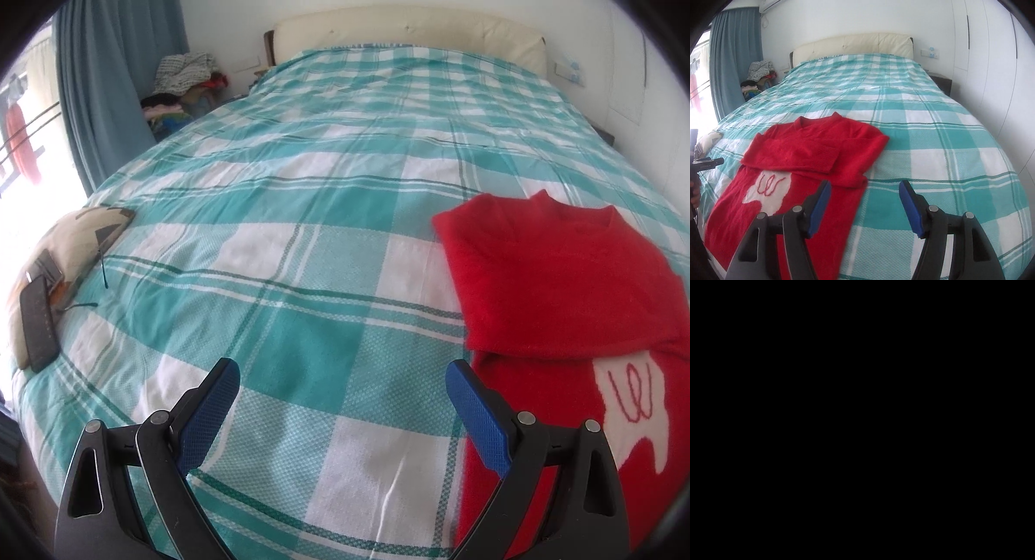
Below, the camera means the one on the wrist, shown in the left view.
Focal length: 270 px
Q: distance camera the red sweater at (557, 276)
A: 19.4 centimeters.
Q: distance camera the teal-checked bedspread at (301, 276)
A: 23.3 centimeters.
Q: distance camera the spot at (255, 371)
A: 17.4 centimeters.
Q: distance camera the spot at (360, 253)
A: 24.3 centimeters.
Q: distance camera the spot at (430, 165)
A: 32.8 centimeters.
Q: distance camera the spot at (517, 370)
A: 14.8 centimeters.
